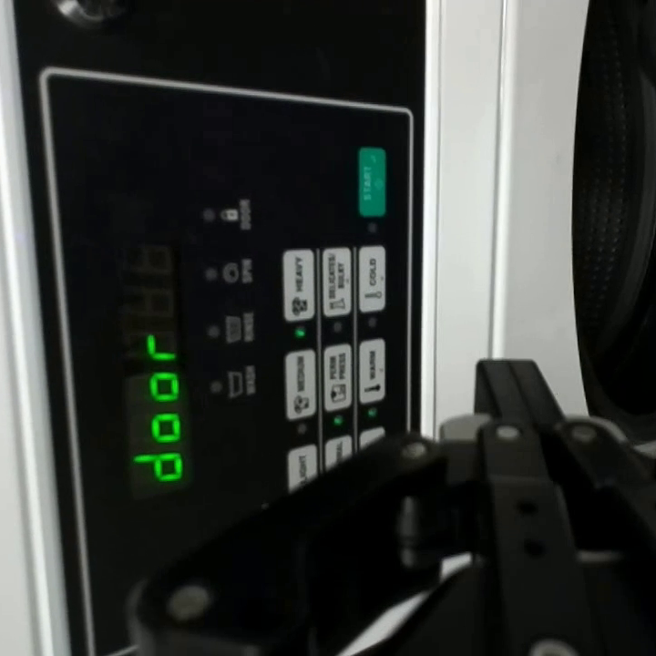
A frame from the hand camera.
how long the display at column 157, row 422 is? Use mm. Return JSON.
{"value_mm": 75}

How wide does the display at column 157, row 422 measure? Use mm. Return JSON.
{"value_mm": 15}

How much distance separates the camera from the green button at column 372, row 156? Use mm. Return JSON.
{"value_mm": 232}

